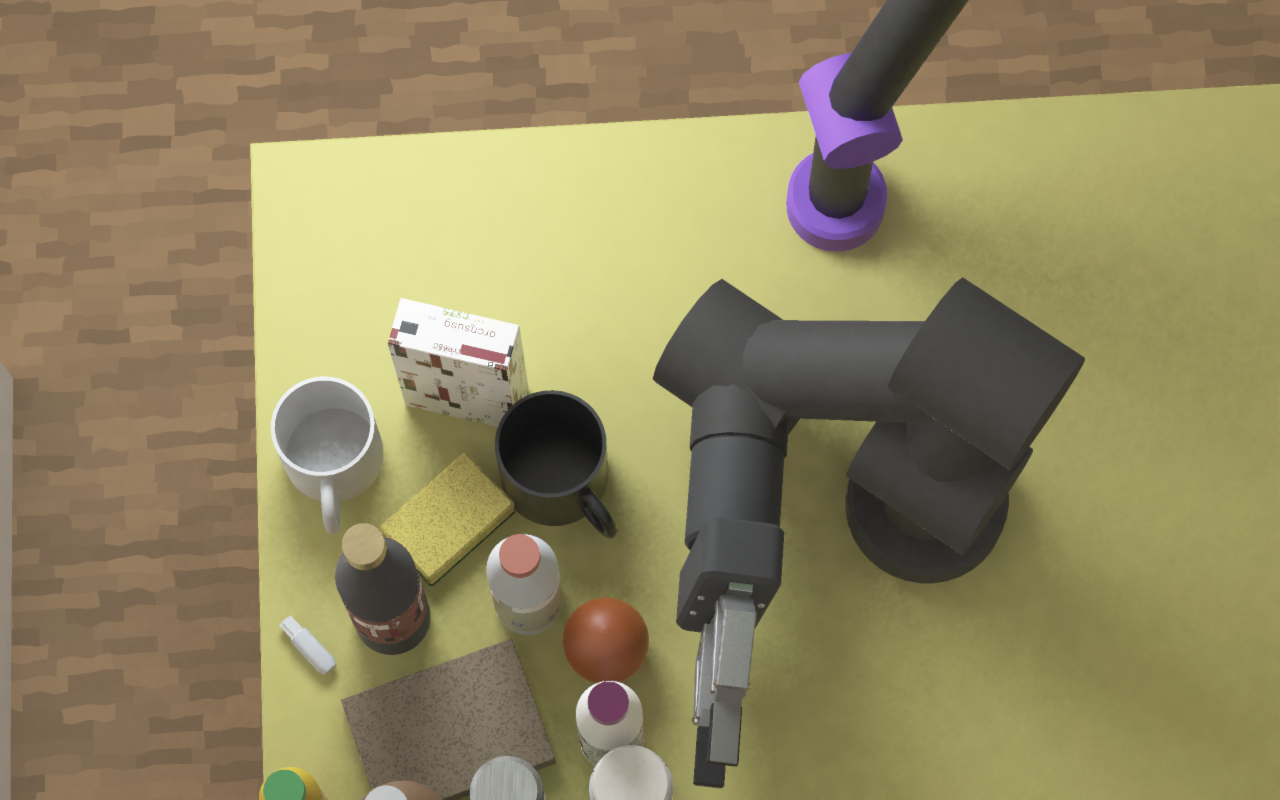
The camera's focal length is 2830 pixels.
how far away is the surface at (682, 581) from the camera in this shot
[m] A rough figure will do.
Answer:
2.1 m
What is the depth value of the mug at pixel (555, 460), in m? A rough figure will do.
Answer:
2.3 m
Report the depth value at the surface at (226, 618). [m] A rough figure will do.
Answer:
2.8 m
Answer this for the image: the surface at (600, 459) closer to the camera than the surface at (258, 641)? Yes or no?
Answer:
Yes
